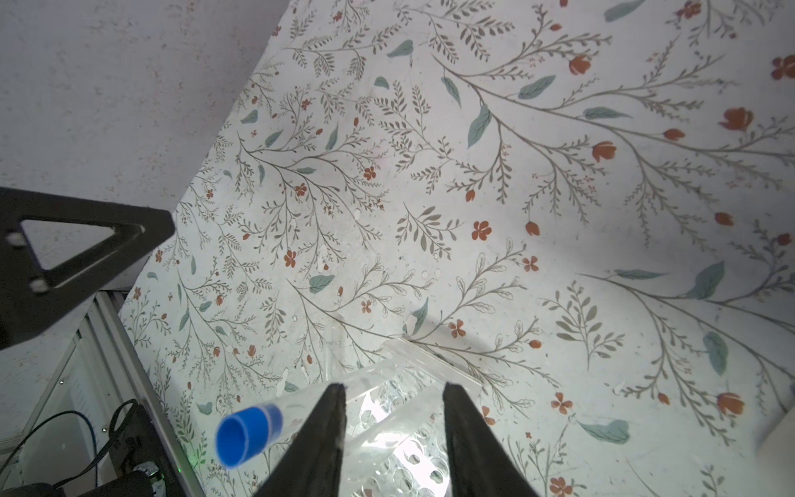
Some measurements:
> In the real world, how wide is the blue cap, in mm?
15
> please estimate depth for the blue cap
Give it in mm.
97
